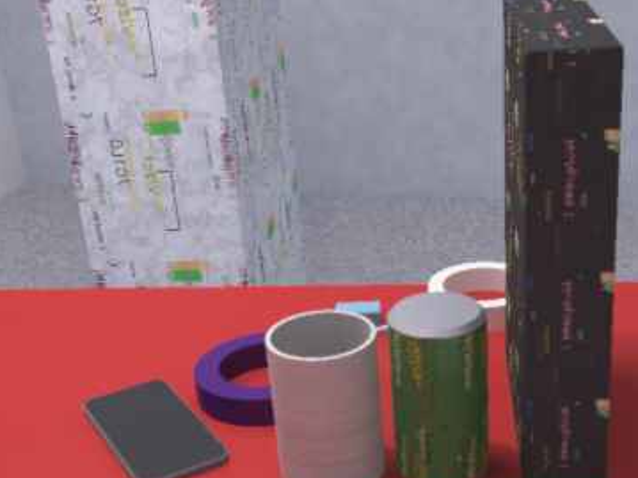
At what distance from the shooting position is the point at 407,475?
704 mm

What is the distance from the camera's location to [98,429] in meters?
0.801

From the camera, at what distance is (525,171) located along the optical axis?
0.601m

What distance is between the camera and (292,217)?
7.451ft

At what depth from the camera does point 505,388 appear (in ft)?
2.681

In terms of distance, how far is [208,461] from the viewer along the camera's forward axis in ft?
2.437

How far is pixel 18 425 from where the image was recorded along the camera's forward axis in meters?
0.831

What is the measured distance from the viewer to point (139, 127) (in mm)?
1790
